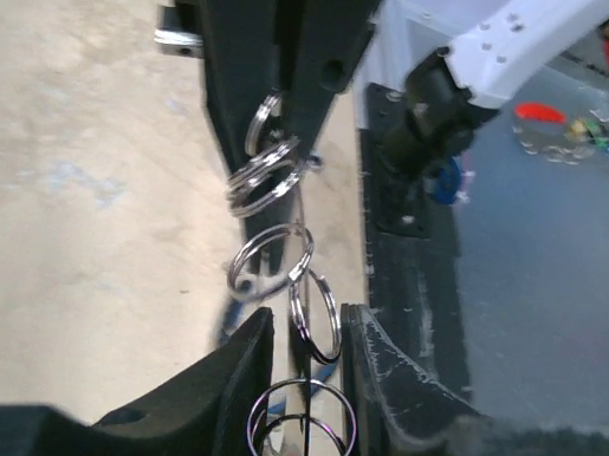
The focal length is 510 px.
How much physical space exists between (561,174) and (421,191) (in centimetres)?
29.8

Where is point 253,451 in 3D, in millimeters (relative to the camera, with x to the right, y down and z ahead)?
(-10, 44, 100)

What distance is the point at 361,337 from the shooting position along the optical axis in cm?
11.4

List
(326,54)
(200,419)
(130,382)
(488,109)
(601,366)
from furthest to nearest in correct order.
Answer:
(601,366) > (488,109) > (130,382) > (326,54) > (200,419)

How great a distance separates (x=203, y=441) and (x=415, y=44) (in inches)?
28.32

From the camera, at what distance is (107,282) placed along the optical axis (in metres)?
0.398

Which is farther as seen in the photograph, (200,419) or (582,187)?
(582,187)

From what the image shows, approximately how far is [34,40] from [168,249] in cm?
22.1

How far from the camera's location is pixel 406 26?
0.710 metres

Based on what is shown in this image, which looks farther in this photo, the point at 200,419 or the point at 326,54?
the point at 326,54

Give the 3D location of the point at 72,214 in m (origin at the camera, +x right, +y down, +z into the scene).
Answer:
(-0.180, -0.011, 0.409)

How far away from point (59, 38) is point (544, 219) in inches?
23.70

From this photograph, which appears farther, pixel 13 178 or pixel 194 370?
pixel 13 178

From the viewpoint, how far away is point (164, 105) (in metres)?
0.488

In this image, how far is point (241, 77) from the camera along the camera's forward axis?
153mm

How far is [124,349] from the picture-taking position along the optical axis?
384 mm

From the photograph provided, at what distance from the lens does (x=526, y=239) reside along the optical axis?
63.5 cm

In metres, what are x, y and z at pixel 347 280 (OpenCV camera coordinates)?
(0.042, 0.051, 0.496)

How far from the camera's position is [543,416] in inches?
20.66

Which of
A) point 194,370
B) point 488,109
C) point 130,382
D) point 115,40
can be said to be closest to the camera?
point 194,370

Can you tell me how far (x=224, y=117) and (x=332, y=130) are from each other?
0.419 metres

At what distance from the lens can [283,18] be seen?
146 mm

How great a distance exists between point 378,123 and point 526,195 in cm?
24.2
